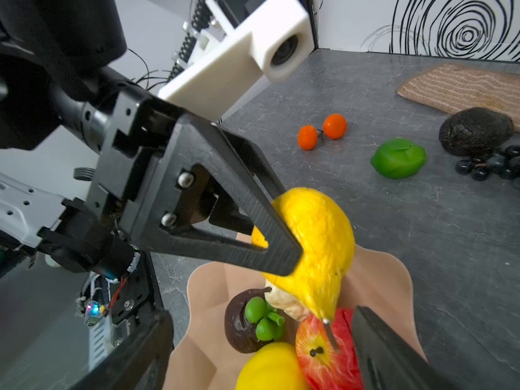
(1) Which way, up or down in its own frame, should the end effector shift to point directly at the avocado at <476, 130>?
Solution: up
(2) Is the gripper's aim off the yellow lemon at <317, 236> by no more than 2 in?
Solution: yes
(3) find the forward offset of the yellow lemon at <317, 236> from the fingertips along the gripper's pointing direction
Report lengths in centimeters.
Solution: approx. 2.0 cm
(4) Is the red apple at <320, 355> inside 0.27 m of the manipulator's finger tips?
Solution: yes
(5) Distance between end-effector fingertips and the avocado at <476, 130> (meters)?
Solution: approx. 0.355 m
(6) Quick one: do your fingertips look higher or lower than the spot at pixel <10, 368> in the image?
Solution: higher
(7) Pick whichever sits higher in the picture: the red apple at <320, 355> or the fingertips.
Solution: the fingertips
